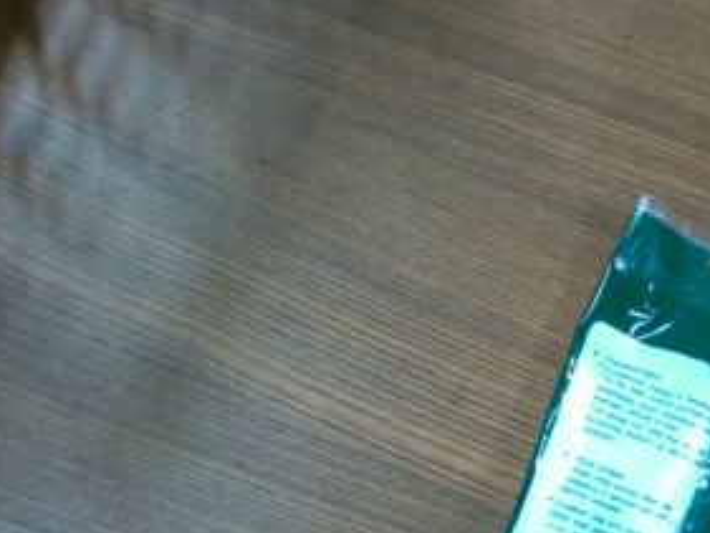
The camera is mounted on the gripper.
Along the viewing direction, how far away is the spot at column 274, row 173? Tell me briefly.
Around 0.297 meters.

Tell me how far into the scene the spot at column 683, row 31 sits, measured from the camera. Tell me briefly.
Maybe 0.294 meters.

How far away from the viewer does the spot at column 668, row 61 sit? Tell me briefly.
Maybe 0.292 meters.

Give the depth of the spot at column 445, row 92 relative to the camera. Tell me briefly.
About 0.298 meters.

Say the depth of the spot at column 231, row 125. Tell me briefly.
About 0.303 meters from the camera.

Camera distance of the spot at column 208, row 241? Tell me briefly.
Close to 0.294 meters.

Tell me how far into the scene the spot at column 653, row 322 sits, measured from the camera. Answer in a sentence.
It's 0.260 meters away.

